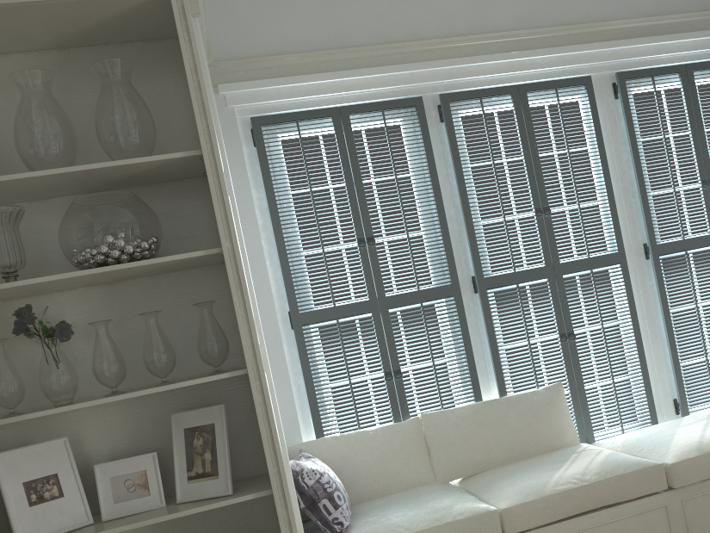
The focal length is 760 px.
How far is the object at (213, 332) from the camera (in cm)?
266.9
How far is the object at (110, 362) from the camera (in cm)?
258.1
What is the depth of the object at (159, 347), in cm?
262.3
